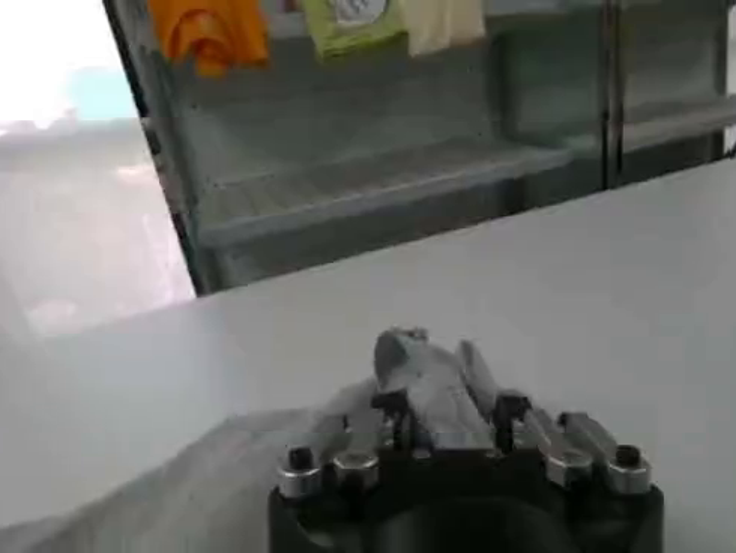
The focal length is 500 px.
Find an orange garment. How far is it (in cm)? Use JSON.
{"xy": [209, 29], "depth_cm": 86.1}
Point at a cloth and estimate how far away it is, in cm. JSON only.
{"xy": [433, 32], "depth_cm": 102.5}
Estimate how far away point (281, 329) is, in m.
0.410
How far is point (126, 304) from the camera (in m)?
1.510
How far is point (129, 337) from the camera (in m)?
0.433
